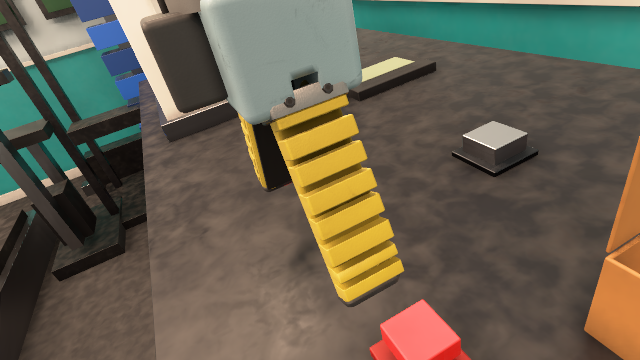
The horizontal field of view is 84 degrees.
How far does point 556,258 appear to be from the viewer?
1.295 feet

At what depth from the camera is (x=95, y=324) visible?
1673mm

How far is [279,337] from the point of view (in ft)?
1.277

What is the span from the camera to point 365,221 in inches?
6.26

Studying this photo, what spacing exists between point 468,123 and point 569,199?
259mm

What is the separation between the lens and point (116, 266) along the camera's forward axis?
2.002 m

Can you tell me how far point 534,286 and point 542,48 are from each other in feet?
3.160

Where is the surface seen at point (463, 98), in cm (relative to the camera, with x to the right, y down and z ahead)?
(31.1, -17.7, 77.6)

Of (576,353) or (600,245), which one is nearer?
(576,353)

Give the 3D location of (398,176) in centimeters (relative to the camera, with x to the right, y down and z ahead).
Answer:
(12.9, -0.6, 58.9)

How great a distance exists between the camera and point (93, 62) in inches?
114.58

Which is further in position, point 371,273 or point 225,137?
point 225,137

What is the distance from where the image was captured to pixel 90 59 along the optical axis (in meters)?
2.894

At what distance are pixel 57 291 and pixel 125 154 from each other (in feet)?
3.824

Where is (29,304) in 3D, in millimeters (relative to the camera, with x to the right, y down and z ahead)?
(-1488, 638, 1835)

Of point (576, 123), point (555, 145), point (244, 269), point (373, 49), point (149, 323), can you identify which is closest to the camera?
point (244, 269)

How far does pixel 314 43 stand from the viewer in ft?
0.429

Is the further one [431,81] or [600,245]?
[431,81]

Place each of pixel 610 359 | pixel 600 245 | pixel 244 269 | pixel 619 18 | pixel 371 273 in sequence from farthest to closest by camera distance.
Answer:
pixel 619 18
pixel 244 269
pixel 600 245
pixel 610 359
pixel 371 273

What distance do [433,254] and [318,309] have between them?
0.154m

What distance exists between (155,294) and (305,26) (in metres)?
0.470

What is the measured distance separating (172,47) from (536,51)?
1.239 meters

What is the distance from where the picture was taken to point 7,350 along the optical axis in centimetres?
156.1
